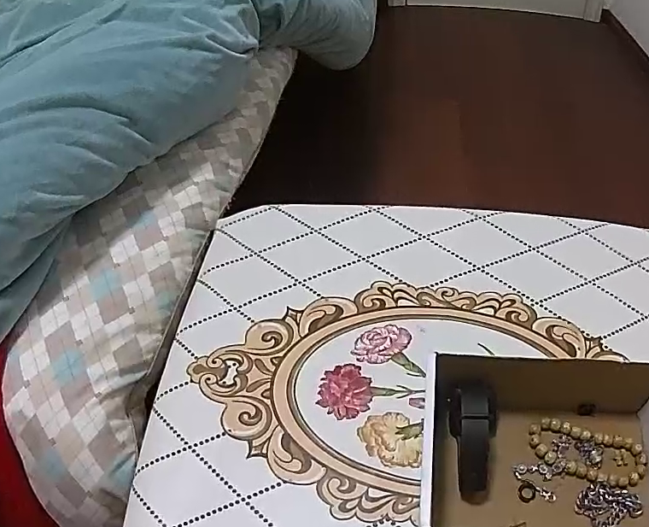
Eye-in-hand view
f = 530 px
Prompt: ok so the spot at (x=621, y=37) and the spot at (x=298, y=484), which one is further away from the camera in this shot
Response: spot at (x=621, y=37)

Prompt: 300 mm: is the spot at (x=485, y=219) farther than that from the camera? True or false?
Response: true

Prompt: How far into the scene is the spot at (x=616, y=35), counting from the camera (mm)? No need to be exact. Just the number.
Response: 1835

Prompt: What is the distance between the spot at (x=298, y=484) and the spot at (x=616, y=35), measured point to point (mm)? No need to be exact. Just the number.
Response: 2248

Prompt: How far away from the viewer does the spot at (x=464, y=1) sit (mm)? No need to be exact. Just the number.
Response: 2075

